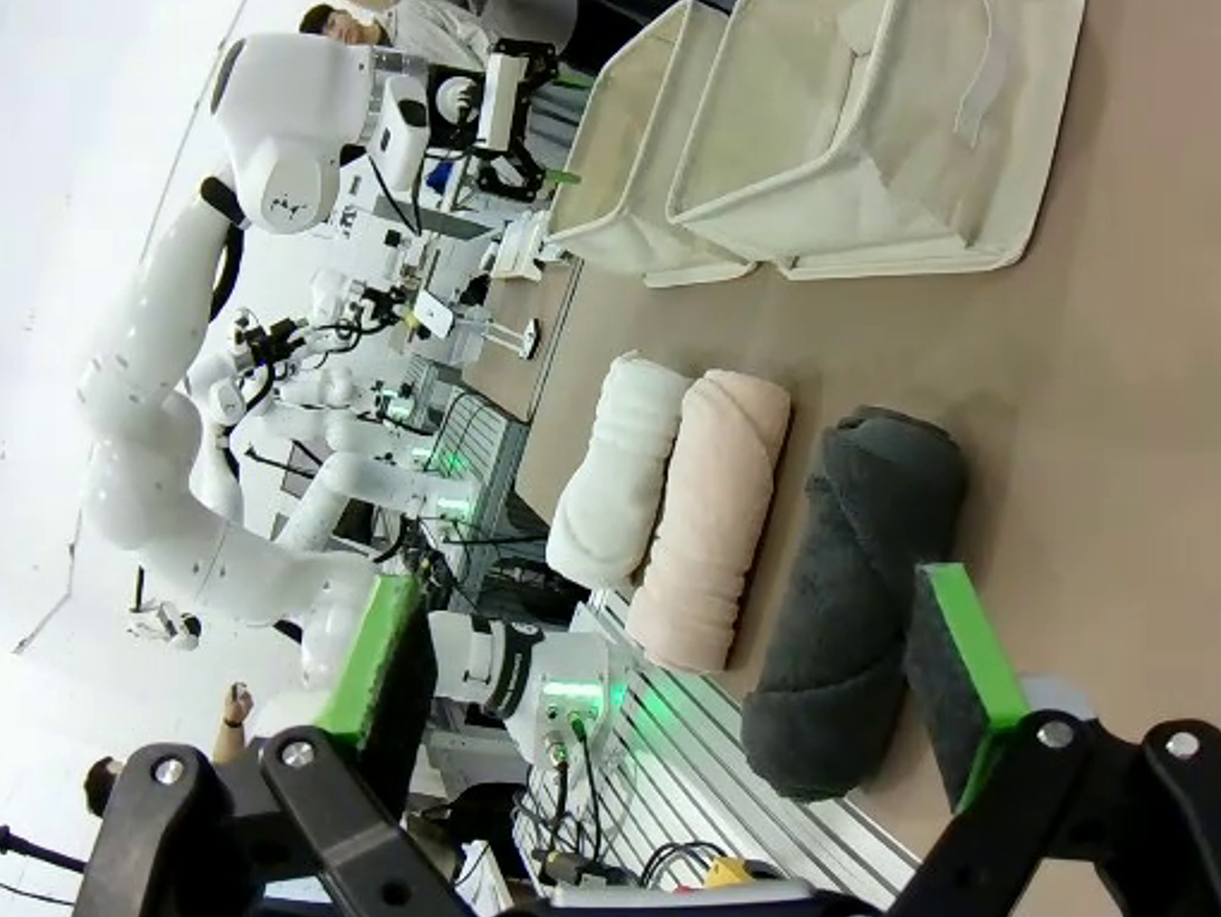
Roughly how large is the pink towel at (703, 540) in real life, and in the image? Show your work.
True size ≈ 21.2 cm
Edges: (671, 667), (745, 377)
Size in pixels = √((745 - 671)² + (667 - 377)²) = 299 px
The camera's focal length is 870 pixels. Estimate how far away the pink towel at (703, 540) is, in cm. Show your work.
Depth = focal length × true size / size in pixels = 870 × 21.2 / 299 = 61.7 cm
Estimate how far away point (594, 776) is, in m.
1.038
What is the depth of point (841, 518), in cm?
43.0
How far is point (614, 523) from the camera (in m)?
0.760
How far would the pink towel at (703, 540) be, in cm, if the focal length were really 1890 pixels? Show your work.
Depth = focal length × true size / size in pixels = 1890 × 21.2 / 299 = 134.0 cm
